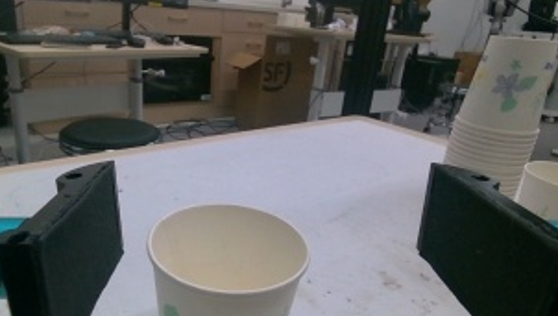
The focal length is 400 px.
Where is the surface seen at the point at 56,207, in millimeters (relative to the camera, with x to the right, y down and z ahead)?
(-42, 9, 71)

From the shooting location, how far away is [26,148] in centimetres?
159.6

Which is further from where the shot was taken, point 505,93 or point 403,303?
point 505,93

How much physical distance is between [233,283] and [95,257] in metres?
0.133

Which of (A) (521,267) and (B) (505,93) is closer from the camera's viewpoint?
(A) (521,267)

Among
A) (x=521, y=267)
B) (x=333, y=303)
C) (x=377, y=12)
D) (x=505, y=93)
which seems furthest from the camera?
(x=377, y=12)

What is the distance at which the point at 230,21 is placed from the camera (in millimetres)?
2879

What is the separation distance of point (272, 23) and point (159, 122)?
1.144 meters

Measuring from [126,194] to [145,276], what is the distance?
0.437 ft

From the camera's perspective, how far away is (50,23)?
209.4 centimetres

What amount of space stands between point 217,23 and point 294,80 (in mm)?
676

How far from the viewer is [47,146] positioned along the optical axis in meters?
1.800

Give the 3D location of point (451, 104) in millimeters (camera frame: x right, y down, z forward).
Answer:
(1491, -461, 3707)

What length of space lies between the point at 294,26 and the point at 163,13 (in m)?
0.853

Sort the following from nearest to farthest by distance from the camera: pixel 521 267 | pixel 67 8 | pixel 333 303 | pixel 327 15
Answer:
pixel 521 267
pixel 333 303
pixel 67 8
pixel 327 15

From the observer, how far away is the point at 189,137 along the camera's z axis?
8.453ft

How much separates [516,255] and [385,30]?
1559mm

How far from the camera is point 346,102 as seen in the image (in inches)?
64.20

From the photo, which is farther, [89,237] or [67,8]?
[67,8]

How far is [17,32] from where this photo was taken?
1.490 metres

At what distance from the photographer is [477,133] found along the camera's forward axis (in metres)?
0.400

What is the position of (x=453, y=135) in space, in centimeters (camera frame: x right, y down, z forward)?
(17.4, -2.2, 42.7)

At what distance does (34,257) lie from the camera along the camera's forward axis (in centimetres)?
5.9
